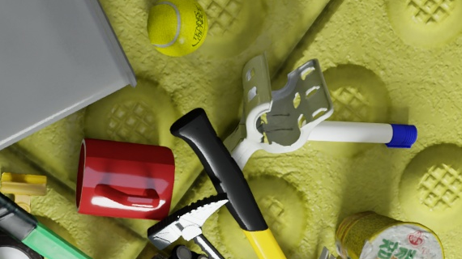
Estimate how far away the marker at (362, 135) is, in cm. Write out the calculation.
Edge pixels: (310, 132), (417, 137)
Physical span parallel to the image plane ~ 12.5 cm
Apparent span = sqrt((417 - 310)**2 + (137 - 132)**2) = 107 px
Focal length ~ 740 px
Distance from the camera = focal length * physical span / apparent span = 740 * 12.5 / 107 = 86.4 cm
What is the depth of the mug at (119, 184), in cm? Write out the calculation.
Edge pixels: (77, 178), (174, 178)
Physical span parallel to the image plane ~ 10.5 cm
Apparent span = 174 - 77 = 97 px
Distance from the camera = focal length * physical span / apparent span = 740 * 10.5 / 97 = 80.1 cm
